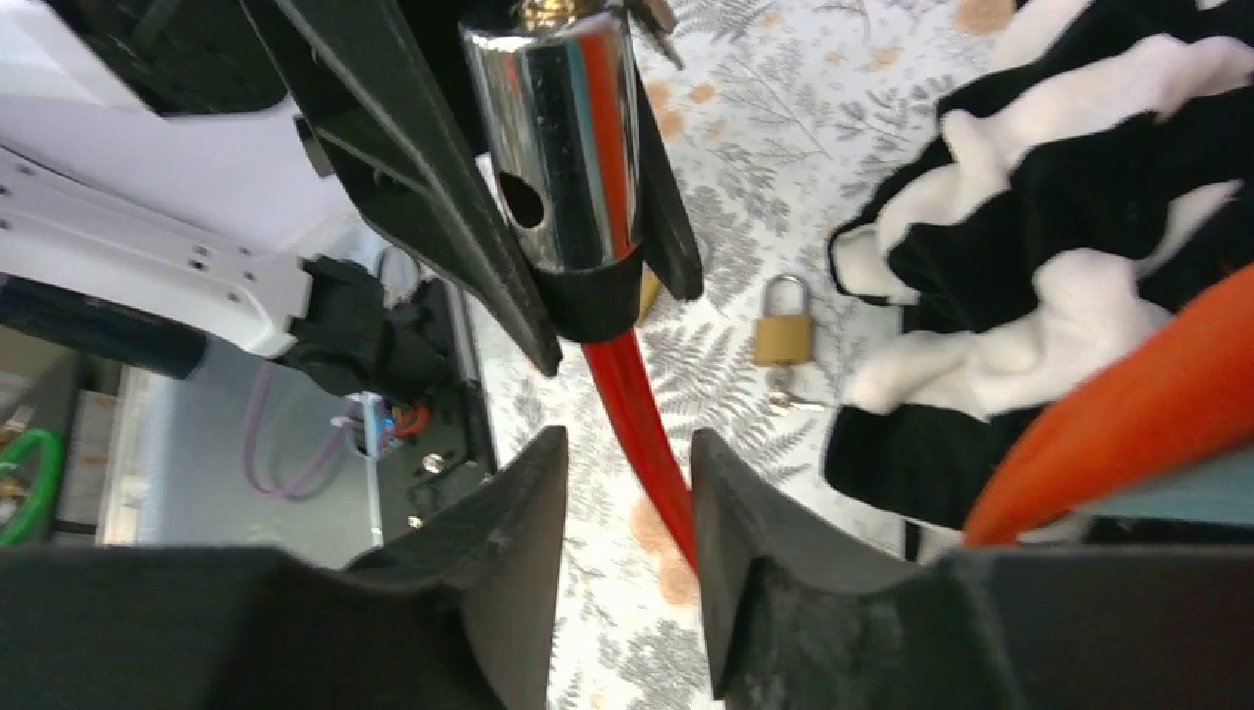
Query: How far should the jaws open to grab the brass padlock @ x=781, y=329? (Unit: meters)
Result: 0.035 meters
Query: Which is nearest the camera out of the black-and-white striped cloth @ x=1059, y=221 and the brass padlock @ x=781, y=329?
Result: the black-and-white striped cloth
